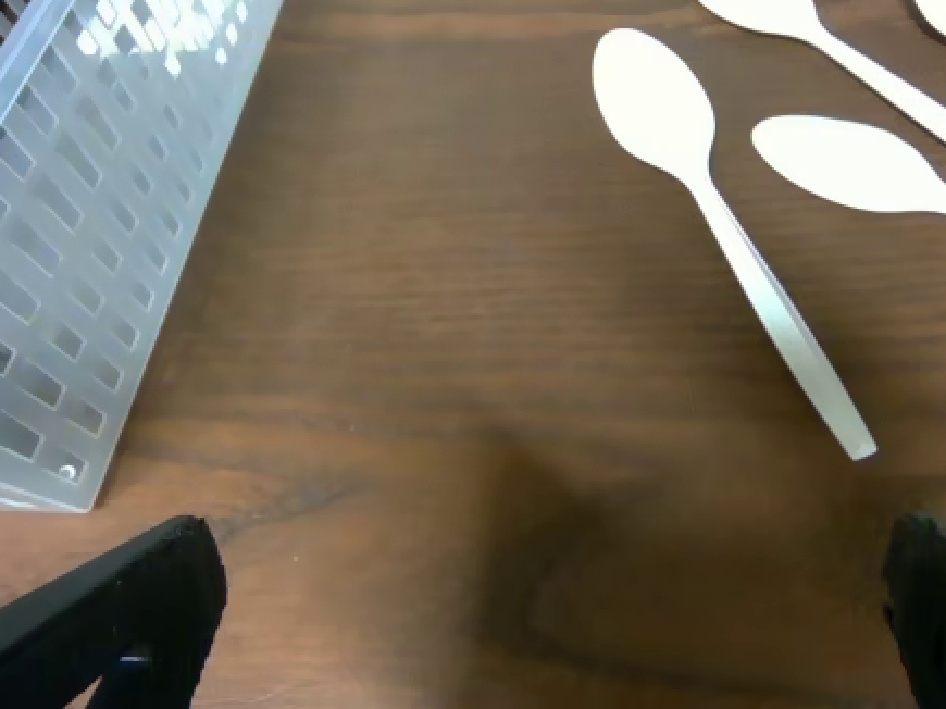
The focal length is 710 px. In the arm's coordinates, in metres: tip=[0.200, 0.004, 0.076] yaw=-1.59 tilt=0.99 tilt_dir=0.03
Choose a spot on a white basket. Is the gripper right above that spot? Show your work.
White basket: at (59, 42)
Where the gripper would land: (564, 653)
Error right in the picture: about -0.124 m
Error up in the picture: about 0.130 m
Picture right, in the arm's axes = (cos(yaw), sin(yaw)) = (cos(-1.59), sin(-1.59)) = (-0.019, -1.000)
Picture up, in the arm's axes = (-sin(yaw), cos(yaw)) = (1.000, -0.019)
Move = error right * picture right + error up * picture up = -0.124 * (-0.019, -1.000) + 0.130 * (1.000, -0.019) = (0.132, 0.122) m
Target = tip + move = (0.200, 0.004) + (0.132, 0.122) = (0.332, 0.126) m
Length of the move = sqrt(0.132^2 + 0.122^2) = 0.180 m
Lined up (within 0.02 m)? 0.180 >= 0.02, so no
